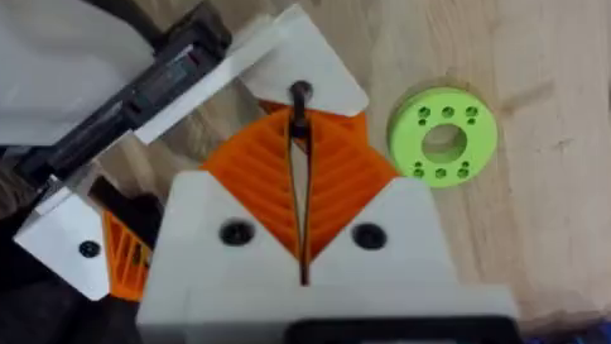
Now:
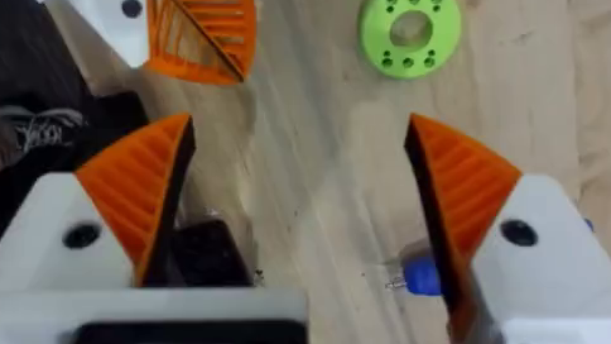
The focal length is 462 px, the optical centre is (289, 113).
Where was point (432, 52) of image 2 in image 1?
[466, 163]
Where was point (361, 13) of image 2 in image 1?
[391, 124]
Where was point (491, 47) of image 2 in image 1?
[527, 154]
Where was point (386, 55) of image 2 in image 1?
[418, 165]
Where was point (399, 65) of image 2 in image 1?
[431, 175]
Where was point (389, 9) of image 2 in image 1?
[421, 122]
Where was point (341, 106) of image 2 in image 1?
hidden
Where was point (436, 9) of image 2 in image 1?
[470, 122]
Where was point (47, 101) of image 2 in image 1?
hidden
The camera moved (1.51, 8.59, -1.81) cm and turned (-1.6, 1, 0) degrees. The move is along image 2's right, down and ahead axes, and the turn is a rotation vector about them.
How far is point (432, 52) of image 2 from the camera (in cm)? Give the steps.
Match in image 1: (466, 163)
Lens distortion: small
Without the rotation = (466, 163) rotated by (1.6, -1, 0) degrees = (456, 150)
Parallax in y = 150 - 52 = 98 px
Pixels from centre = 150 - 113 = 37 px
Depth = (focal length * move down - pixels from centre * move ahead) / parallax = (462 * 8.59 - 37 * (-1.81)) / 98 = (3968.58 - (-66.97)) / 98 = 4035.55 / 98 = 41.2 cm
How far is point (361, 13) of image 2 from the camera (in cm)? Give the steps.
Match in image 1: (391, 124)
Lens distortion: small
Without the rotation = (391, 124) rotated by (1.6, -1, 0) degrees = (383, 111)
Parallax in y = 111 - 13 = 98 px
Pixels from centre = 111 - 113 = -2 px
Depth = (focal length * move down - pixels from centre * move ahead) / parallax = (462 * 8.59 - (-2) * (-1.81)) / 98 = (3968.58 - 3.62) / 98 = 3964.96 / 98 = 40.5 cm
